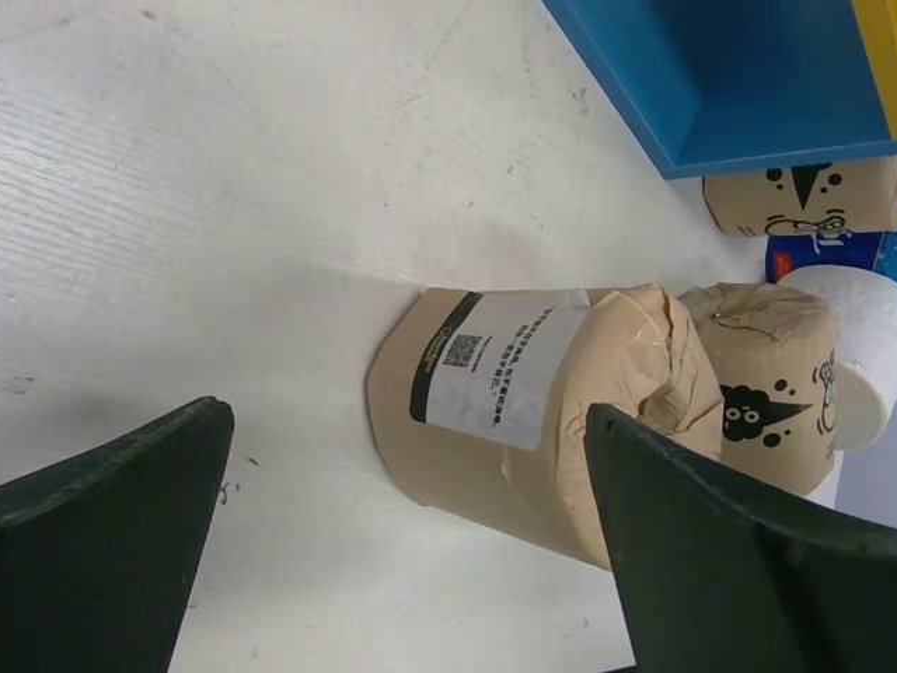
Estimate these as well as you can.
Q: Turn this picture upside down. Is the white roll at (x=876, y=309) then on the left or right of the printed tan roll at (x=496, y=365)?
A: left
Q: If a flash went off at the camera, which object would its light reach first, the white roll at (x=876, y=309) or the printed tan roll at (x=496, y=365)?
A: the printed tan roll
Q: If a sideways scanning beam hits the white roll at (x=876, y=309) after the printed tan roll at (x=496, y=365), is it travelling toward the left or right?
A: right
